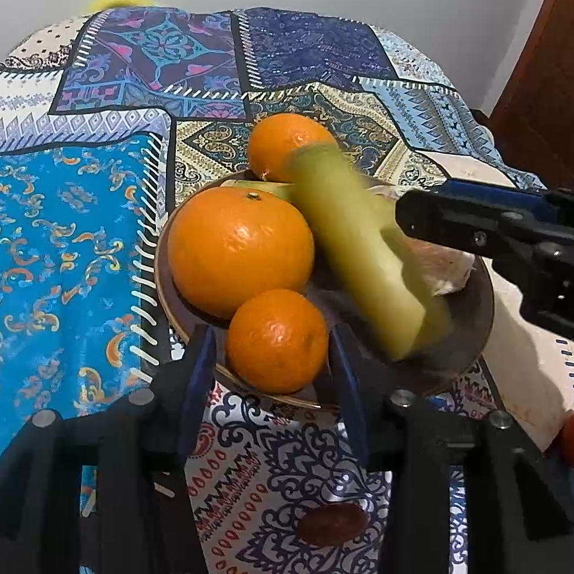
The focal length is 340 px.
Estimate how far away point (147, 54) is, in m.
0.308
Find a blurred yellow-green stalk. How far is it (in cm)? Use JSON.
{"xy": [356, 251], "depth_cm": 13.9}
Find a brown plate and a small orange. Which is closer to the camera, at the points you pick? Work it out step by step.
Brown plate: at (464, 355), depth ≈ 13.6 cm
Small orange: at (277, 341), depth ≈ 10.0 cm
Depths: 10.0 < 13.6
Answer: small orange
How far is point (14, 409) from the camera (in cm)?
10.9
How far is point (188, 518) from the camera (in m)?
0.100
